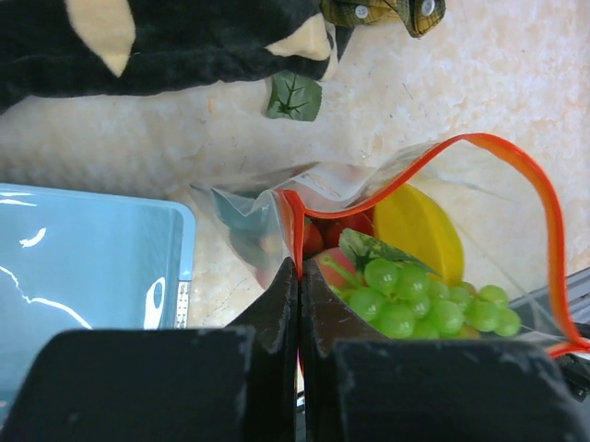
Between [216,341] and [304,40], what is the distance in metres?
0.329

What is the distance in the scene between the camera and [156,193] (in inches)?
14.36

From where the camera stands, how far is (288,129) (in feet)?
1.320

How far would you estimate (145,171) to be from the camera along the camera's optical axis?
359 mm

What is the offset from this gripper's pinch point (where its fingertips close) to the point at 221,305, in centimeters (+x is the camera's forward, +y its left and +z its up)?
(25.1, 8.8, -7.4)

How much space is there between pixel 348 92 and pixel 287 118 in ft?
0.269

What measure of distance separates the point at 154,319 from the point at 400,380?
0.390 metres

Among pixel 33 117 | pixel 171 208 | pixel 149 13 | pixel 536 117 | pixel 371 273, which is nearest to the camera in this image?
pixel 371 273

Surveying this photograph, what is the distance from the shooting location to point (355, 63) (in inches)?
16.52

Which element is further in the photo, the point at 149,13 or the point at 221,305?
the point at 221,305

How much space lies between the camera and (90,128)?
1.112ft

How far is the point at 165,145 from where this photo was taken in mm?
362

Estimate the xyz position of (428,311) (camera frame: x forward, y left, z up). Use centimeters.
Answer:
(18.4, -6.6, -4.6)

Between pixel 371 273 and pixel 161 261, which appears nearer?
pixel 371 273

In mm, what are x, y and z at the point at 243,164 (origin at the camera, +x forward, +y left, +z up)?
(391, 61, 62)

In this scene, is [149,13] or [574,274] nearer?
[149,13]

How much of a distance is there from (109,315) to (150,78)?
233 millimetres

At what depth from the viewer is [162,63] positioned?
28.7cm

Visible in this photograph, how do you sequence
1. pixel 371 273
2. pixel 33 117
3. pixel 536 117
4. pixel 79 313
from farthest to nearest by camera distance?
pixel 536 117 → pixel 79 313 → pixel 33 117 → pixel 371 273

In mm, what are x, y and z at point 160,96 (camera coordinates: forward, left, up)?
(355, 138, 124)

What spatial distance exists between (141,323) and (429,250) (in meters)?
0.301

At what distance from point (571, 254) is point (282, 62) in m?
0.556

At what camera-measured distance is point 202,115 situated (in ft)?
1.215

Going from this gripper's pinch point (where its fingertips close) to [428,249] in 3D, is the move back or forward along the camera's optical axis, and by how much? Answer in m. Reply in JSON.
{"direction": "forward", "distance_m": 0.064}

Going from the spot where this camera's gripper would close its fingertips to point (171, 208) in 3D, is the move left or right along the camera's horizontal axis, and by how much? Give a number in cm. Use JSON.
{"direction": "left", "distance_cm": 10.6}

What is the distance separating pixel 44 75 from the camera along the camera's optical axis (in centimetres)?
26.3

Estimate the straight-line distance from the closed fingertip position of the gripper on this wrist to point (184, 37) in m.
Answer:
0.224
